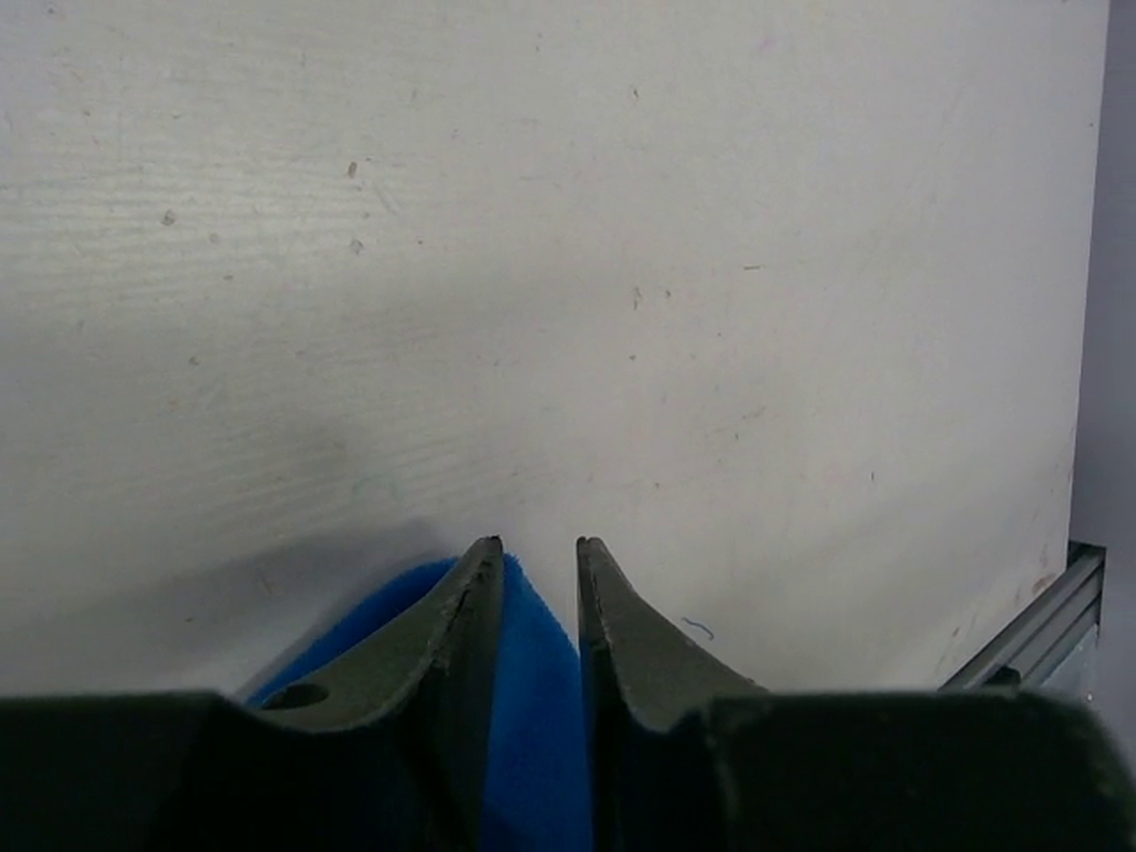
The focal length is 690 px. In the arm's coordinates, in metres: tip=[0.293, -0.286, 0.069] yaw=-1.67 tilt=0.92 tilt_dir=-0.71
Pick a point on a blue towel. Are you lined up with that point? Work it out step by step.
Blue towel: at (538, 808)
Where the gripper would land if lowered straight down: (422, 496)
Error right in the picture: about 0.024 m
Error up in the picture: about -0.093 m
Picture right, in the arm's axes = (cos(yaw), sin(yaw)) = (cos(-1.67), sin(-1.67)) = (-0.099, -0.995)
Picture up, in the arm's axes = (-sin(yaw), cos(yaw)) = (0.995, -0.099)
Move = error right * picture right + error up * picture up = 0.024 * (-0.099, -0.995) + (-0.093) * (0.995, -0.099) = (-0.095, -0.015) m
Target = tip + move = (0.293, -0.286) + (-0.095, -0.015) = (0.198, -0.301) m
Length of the move = sqrt((-0.095)^2 + (-0.015)^2) = 0.096 m
Lined up (within 0.02 m)? 0.096 >= 0.02, so no
